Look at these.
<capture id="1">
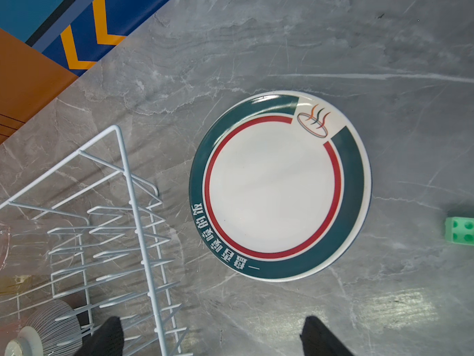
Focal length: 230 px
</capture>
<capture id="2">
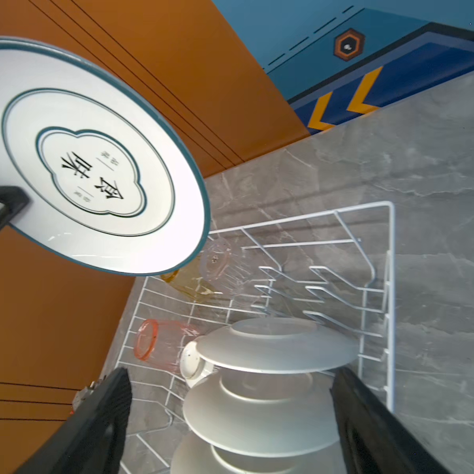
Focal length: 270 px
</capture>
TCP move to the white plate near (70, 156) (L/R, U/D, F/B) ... left 4 inches, up 2 inches, forward 5 inches
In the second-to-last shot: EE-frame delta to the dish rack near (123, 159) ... left 3 inches, up 1 inch, forward 6 inches
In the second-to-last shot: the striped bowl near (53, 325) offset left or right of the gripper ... left 9 inches
